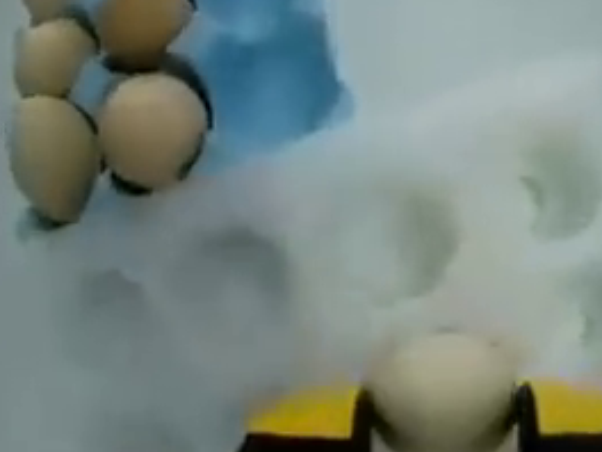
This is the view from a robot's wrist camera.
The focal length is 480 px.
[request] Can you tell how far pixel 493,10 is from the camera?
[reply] The camera sees pixel 493,10 at a depth of 17.4 cm.
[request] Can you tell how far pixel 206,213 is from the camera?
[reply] The camera sees pixel 206,213 at a depth of 15.1 cm.
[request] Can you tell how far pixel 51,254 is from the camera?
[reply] The camera sees pixel 51,254 at a depth of 16.5 cm.
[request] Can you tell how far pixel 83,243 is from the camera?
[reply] The camera sees pixel 83,243 at a depth of 16.1 cm.
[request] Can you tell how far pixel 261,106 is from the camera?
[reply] The camera sees pixel 261,106 at a depth of 16.0 cm.
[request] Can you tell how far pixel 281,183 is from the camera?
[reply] The camera sees pixel 281,183 at a depth of 14.7 cm.
